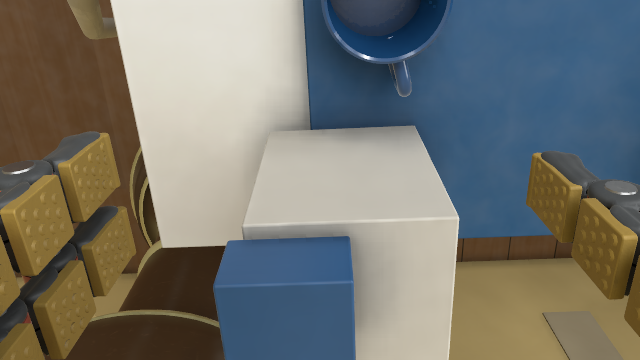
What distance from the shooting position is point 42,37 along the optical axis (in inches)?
51.24

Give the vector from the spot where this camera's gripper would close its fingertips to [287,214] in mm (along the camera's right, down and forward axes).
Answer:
(-23, 21, 170)

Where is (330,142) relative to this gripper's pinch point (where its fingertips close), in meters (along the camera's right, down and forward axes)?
(0.008, -0.035, 0.288)

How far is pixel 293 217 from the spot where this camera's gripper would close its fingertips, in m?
0.17

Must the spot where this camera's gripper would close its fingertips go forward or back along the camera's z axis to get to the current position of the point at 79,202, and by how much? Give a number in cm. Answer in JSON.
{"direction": "back", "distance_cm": 2.7}

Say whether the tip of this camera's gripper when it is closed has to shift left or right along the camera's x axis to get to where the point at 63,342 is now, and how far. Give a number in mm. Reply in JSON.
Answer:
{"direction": "left", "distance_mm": 67}

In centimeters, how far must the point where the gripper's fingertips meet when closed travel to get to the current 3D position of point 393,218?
16.7

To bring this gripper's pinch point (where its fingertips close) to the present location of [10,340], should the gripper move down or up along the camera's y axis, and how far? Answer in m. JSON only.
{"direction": "down", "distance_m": 0.034}

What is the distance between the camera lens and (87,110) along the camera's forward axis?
54.41 inches

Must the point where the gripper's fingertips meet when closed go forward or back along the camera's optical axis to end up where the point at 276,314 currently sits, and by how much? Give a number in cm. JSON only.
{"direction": "forward", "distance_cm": 12.8}

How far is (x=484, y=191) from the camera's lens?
518mm

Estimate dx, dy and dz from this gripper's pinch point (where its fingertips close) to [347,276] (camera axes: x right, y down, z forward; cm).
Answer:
(1.4, 5.3, 12.2)

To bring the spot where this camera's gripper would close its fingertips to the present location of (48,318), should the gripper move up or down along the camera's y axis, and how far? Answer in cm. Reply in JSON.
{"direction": "down", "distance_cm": 3.2}

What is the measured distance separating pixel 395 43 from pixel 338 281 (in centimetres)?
21.3

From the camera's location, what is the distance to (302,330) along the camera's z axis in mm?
301

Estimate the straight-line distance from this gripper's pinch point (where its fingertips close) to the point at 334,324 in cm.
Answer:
15.4

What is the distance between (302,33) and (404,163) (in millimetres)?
162

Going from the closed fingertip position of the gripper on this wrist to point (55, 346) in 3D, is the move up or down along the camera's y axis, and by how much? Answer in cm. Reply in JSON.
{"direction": "down", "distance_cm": 4.0}

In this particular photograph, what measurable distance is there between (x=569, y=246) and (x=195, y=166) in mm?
1363

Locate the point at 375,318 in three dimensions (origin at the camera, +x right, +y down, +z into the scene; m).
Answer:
(0.039, 0.097, 0.360)
